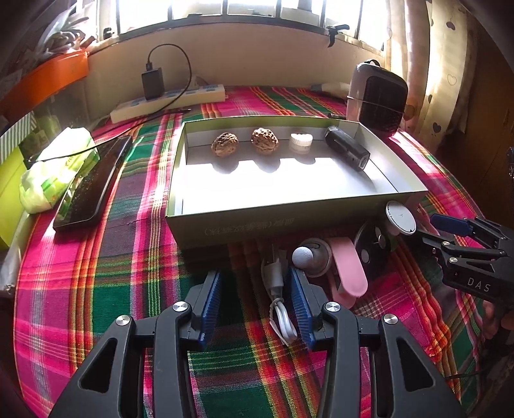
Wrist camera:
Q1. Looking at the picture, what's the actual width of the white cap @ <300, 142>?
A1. 0.027 m

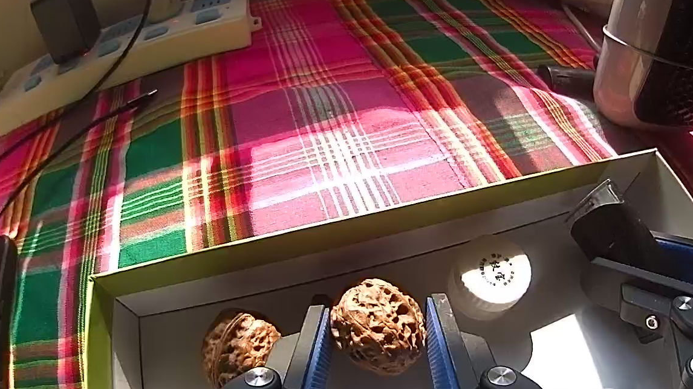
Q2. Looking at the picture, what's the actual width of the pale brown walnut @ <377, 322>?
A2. 0.029 m

